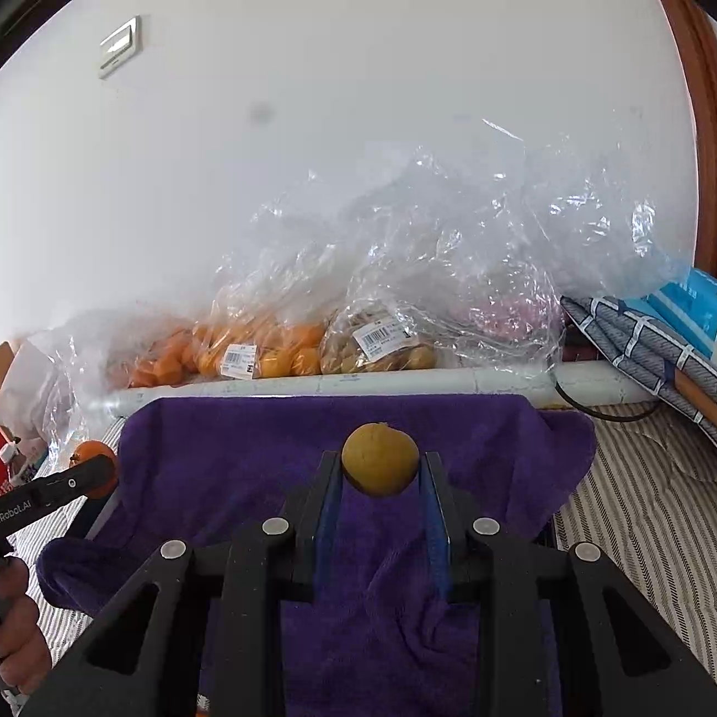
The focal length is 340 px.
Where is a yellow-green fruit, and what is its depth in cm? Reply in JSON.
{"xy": [381, 459], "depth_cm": 11.0}
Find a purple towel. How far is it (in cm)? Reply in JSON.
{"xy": [378, 646], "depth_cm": 12.7}
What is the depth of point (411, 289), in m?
0.292
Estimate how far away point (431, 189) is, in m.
0.264
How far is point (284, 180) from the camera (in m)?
0.329
